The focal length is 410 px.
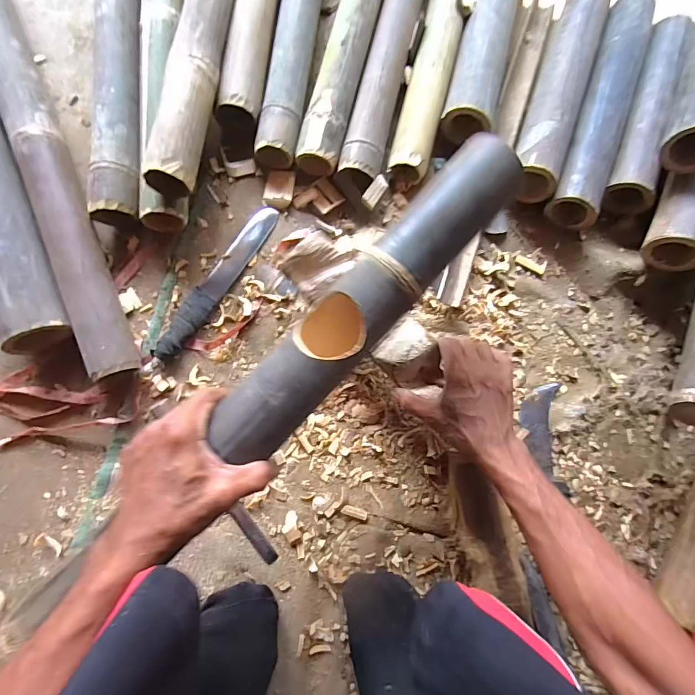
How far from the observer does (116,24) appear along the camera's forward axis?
1.757ft

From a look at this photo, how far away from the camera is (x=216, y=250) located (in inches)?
22.21

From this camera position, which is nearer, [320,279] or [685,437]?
[320,279]

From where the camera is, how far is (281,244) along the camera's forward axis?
0.576m

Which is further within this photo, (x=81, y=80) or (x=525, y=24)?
(x=525, y=24)

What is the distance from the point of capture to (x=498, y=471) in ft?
1.376

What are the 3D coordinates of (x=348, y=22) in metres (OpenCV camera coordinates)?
(0.001, -0.455, 0.576)

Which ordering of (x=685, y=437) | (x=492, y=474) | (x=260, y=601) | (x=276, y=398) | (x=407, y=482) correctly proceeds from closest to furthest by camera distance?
(x=276, y=398)
(x=492, y=474)
(x=260, y=601)
(x=407, y=482)
(x=685, y=437)

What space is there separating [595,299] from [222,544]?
0.629 metres

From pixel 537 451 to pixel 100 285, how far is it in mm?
601

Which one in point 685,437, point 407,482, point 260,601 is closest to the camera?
point 260,601

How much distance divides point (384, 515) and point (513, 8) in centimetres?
76.0

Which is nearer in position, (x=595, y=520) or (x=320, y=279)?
(x=320, y=279)

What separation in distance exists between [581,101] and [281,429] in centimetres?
65.0

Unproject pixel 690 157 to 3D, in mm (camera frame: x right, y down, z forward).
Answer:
(474, -262, 567)

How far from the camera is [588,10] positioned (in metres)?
0.629

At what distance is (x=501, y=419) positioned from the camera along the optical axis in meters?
0.448

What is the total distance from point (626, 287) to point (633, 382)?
0.467ft

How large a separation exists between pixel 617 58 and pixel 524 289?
0.377 metres

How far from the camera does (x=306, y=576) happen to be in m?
0.515

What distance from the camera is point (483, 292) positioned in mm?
603

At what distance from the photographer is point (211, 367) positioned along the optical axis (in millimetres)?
543

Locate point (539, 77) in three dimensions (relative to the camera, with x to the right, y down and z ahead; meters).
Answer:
(0.299, -0.419, 0.638)
